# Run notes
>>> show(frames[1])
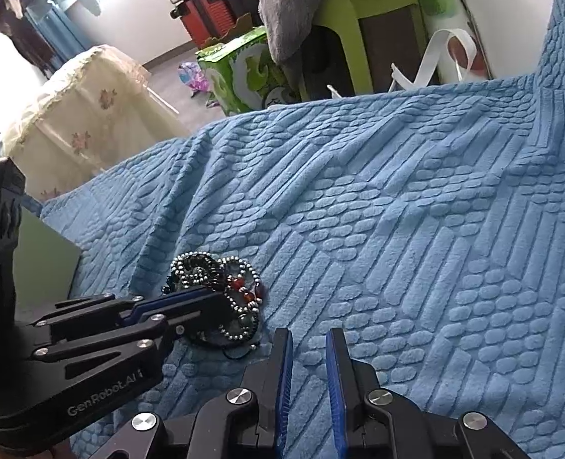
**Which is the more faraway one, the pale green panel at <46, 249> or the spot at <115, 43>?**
The spot at <115, 43>.

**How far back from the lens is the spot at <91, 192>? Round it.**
14 inches.

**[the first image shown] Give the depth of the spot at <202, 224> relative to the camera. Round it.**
9 inches.

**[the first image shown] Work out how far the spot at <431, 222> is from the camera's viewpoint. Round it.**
7 inches.

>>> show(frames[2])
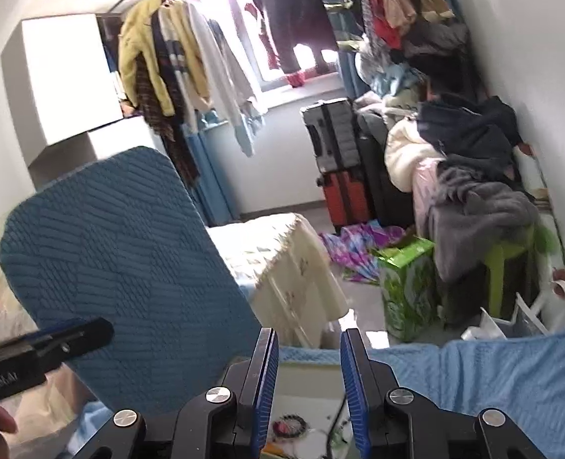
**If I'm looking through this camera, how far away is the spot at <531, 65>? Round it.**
26 inches.

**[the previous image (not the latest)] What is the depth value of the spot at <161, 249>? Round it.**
9 inches.

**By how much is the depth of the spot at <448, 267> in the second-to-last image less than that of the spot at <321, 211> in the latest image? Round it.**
94 inches.

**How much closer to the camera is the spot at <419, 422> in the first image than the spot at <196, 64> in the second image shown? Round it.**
51 inches.

